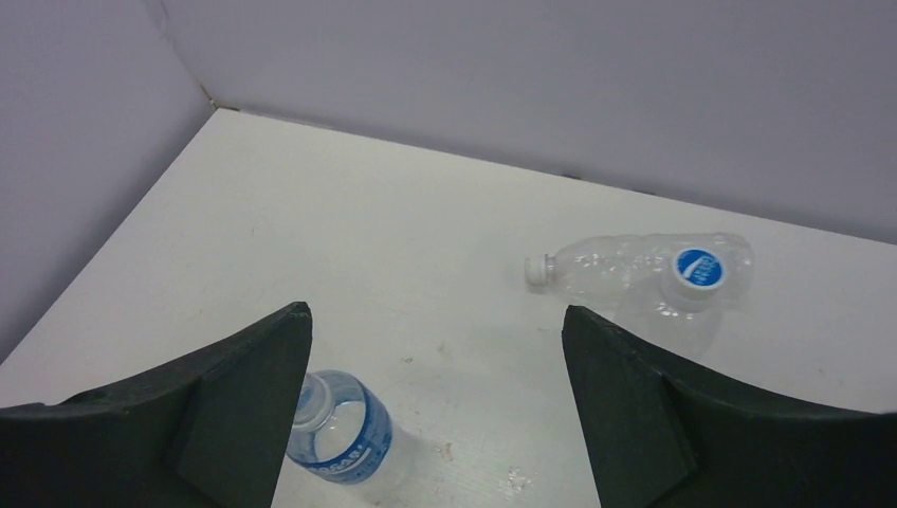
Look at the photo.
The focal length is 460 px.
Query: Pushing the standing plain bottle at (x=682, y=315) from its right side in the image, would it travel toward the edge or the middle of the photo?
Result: the middle
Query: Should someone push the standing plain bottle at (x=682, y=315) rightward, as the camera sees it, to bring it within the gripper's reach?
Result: no
